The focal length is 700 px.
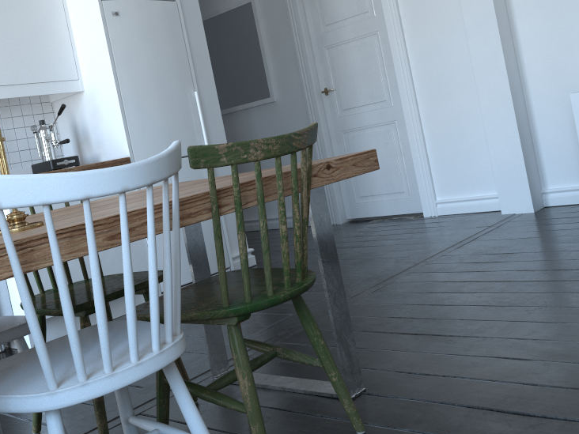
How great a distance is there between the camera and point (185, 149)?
428cm

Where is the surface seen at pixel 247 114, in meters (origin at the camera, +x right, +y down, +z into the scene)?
(-0.39, -0.96, 6.41)

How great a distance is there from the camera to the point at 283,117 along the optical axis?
6139 mm

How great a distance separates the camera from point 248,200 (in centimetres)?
167

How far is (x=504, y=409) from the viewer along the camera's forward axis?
1879 millimetres

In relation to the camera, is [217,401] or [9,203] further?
[217,401]

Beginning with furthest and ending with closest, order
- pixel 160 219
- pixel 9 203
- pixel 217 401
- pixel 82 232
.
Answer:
pixel 217 401, pixel 160 219, pixel 82 232, pixel 9 203

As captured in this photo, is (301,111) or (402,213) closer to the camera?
(402,213)

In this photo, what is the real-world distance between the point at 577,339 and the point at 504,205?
8.60 feet

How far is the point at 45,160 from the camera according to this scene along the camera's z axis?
159 inches

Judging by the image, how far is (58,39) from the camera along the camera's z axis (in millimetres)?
4043

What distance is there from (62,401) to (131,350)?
0.49ft

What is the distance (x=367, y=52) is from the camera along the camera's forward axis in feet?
18.1

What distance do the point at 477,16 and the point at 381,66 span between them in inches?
39.9

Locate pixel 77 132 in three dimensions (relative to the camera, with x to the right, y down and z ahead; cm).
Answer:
(-133, -53, 429)

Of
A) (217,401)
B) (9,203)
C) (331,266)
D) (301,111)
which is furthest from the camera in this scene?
(301,111)

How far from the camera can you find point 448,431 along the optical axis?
1.82 m

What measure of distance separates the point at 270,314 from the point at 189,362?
612 millimetres

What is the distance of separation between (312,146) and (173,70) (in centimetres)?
267

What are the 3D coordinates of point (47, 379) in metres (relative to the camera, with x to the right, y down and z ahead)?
(-0.43, 0.29, 1.25)

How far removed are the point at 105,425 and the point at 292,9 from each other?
14.5ft

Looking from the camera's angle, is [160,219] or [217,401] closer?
[160,219]

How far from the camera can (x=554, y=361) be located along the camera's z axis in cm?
213
